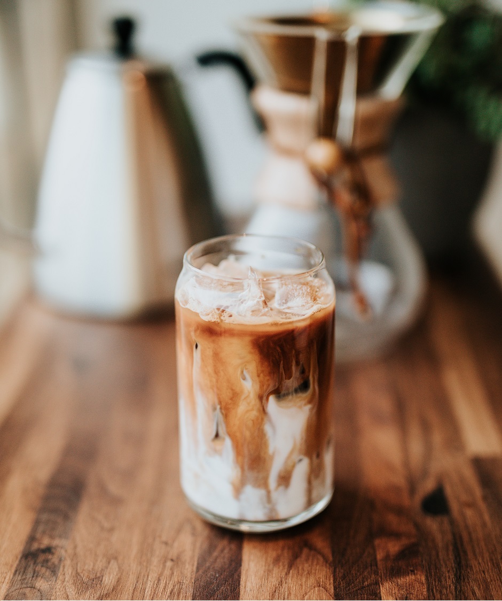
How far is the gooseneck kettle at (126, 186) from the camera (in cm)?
73.2
